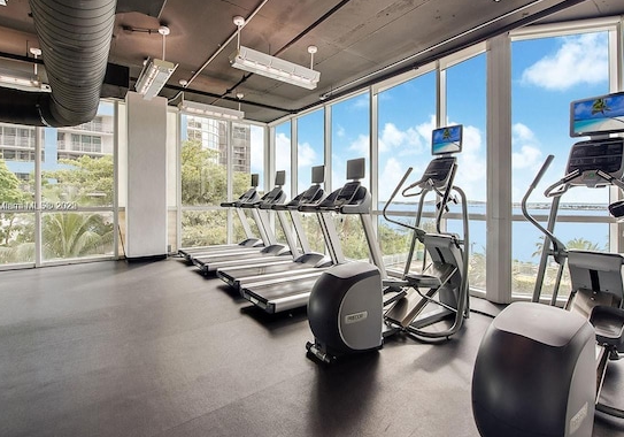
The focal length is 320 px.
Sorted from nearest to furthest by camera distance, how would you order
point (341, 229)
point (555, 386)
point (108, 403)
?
point (555, 386)
point (108, 403)
point (341, 229)

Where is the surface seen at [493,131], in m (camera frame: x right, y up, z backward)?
(2.36, 1.14, -4.18)

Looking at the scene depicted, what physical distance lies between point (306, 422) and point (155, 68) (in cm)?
421

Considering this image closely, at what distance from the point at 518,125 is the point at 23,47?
7071 millimetres

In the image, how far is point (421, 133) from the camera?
5.27m

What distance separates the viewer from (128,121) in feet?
20.5

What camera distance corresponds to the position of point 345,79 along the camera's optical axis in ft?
19.5

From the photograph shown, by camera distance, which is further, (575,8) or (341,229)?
(341,229)

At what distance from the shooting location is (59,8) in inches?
76.9

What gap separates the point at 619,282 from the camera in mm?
2572

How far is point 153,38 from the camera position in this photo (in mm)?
4337

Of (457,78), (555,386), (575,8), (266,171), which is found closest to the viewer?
(555,386)

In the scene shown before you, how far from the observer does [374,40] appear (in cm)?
438

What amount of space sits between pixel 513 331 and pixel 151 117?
705 centimetres

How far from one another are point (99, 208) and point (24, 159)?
1.50 metres

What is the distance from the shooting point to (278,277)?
4.67m

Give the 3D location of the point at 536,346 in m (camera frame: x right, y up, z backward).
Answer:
(0.97, -0.55, -1.44)

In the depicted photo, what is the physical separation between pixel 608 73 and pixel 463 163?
5.96 feet

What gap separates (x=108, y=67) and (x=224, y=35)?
6.98 ft

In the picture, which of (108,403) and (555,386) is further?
(108,403)

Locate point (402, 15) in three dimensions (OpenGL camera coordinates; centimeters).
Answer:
(108, 242, -374)

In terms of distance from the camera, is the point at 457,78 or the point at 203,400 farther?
the point at 457,78

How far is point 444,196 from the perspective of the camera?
3483mm
